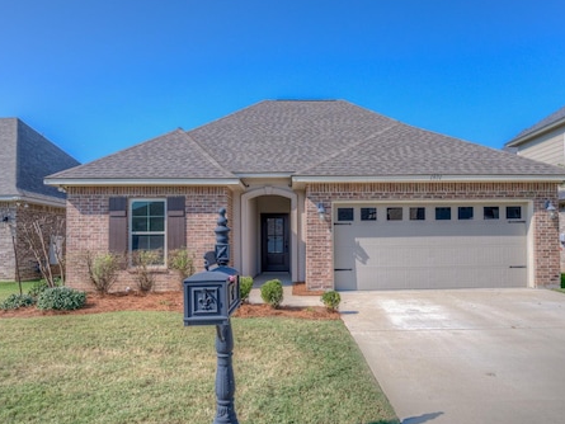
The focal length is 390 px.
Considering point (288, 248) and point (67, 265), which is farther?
point (288, 248)

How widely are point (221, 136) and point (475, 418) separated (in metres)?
11.6

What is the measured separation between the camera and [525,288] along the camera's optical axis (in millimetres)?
9629

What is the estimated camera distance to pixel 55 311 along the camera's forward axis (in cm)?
754

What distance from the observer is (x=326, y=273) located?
9676 mm

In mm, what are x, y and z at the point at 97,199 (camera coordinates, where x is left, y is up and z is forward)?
(4754, 286, 10409)

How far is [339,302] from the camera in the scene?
7395 mm

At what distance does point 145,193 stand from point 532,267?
10.3 meters

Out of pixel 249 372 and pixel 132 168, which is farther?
pixel 132 168

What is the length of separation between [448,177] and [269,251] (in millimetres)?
7391

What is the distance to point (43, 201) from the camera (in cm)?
1413

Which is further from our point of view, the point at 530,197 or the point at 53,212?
the point at 53,212

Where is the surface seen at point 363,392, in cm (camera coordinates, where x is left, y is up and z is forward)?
(-81, -179, 370)

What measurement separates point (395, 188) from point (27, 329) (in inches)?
320

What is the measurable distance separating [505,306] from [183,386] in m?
6.71

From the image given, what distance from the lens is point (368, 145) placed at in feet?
36.4

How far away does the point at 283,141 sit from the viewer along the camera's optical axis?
42.1 feet

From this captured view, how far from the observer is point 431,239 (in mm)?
9879

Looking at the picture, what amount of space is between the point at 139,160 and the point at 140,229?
74.7 inches

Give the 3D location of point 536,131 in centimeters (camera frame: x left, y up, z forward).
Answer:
(-1062, 336, 1573)

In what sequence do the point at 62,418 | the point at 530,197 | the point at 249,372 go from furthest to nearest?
the point at 530,197, the point at 249,372, the point at 62,418

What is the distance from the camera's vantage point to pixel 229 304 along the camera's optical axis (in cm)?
257

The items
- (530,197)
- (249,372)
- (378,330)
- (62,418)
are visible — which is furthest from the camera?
(530,197)
